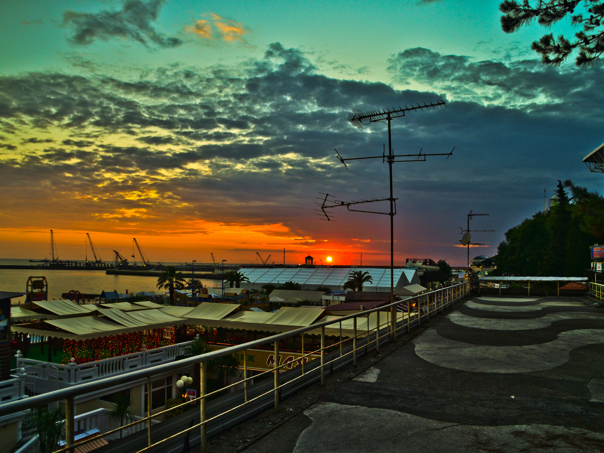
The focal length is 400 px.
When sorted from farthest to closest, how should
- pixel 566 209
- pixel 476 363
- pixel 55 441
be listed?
pixel 566 209 > pixel 55 441 > pixel 476 363

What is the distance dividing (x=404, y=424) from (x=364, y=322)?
14489 mm

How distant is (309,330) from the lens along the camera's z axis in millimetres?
6122

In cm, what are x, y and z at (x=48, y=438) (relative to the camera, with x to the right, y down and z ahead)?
(-651, 545, 1001)

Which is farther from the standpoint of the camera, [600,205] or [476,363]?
[600,205]

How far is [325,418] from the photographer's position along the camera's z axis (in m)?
5.16

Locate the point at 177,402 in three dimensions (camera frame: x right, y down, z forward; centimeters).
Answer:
(-502, 708, 1580)

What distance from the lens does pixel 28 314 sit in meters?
22.5

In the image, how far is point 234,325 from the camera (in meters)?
22.0

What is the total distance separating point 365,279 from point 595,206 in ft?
156

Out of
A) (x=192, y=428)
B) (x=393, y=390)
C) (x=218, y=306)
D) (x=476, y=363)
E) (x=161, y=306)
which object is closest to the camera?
(x=192, y=428)

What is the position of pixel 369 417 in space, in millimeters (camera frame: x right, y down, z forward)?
(887, 2522, 5249)

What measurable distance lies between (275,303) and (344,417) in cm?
4376

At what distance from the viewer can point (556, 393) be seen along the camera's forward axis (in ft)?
20.8

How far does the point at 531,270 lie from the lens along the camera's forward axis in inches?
2860

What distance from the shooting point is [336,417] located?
205 inches

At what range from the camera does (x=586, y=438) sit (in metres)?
4.61

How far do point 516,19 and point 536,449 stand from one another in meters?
7.22

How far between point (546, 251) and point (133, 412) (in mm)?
68254

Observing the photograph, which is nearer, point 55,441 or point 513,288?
point 55,441

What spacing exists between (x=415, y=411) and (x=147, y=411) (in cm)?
379

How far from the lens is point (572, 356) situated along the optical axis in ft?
29.5
